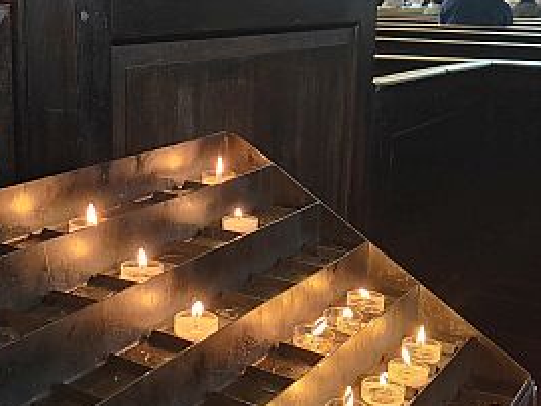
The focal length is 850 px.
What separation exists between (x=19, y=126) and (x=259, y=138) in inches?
31.8

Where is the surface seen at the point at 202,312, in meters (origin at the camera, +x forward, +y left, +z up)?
(1.05, 0.08, -0.13)

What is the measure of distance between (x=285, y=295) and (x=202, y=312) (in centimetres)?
13

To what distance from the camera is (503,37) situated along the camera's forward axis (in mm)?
4813

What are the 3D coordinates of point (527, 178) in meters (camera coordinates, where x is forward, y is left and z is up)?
(3.20, -0.91, 0.09)

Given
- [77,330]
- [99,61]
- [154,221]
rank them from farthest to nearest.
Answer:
[99,61], [154,221], [77,330]

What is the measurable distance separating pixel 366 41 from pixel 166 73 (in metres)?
0.90

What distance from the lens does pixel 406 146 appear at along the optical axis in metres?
2.81

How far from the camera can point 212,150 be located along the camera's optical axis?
1.41 metres

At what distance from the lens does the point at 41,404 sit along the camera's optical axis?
838mm

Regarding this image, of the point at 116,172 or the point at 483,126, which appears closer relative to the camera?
the point at 116,172

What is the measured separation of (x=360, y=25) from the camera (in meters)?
2.40

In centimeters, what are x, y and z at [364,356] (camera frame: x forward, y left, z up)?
(115, -12, -20)

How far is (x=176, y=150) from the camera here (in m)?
1.32

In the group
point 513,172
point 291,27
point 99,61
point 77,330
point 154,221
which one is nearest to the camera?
point 77,330

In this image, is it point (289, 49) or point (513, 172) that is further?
point (513, 172)

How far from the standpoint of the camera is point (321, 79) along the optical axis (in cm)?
226

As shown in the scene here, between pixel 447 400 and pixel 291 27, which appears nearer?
pixel 447 400

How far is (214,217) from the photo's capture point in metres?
1.28

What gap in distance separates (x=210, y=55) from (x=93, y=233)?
84 centimetres

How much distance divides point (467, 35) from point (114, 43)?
351 cm

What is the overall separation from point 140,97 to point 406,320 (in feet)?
2.29

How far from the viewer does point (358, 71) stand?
2420 mm
